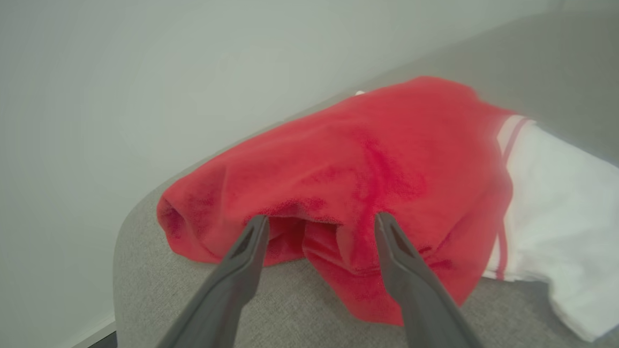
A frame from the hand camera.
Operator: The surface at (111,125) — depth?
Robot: The depth is 39.9 centimetres.
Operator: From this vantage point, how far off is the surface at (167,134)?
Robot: 44.7 centimetres, roughly.
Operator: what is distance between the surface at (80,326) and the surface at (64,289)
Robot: 10.3 centimetres
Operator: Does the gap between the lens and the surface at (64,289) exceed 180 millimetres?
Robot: Yes.
